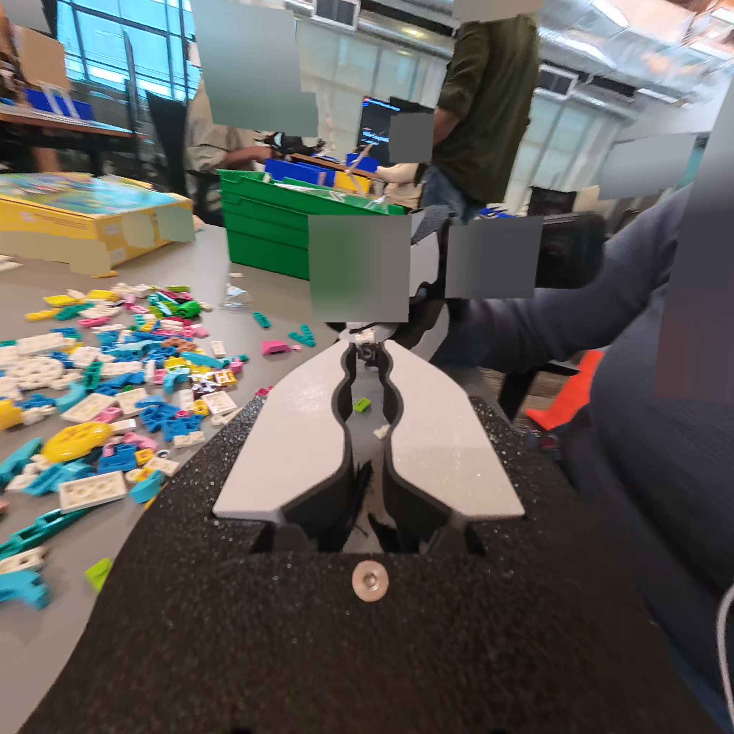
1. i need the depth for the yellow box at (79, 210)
36.1 centimetres.
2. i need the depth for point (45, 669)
11.0 centimetres.
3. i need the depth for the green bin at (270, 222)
46.3 centimetres.
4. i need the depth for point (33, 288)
31.3 centimetres.
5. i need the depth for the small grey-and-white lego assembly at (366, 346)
13.5 centimetres.
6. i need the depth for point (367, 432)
24.7 centimetres.
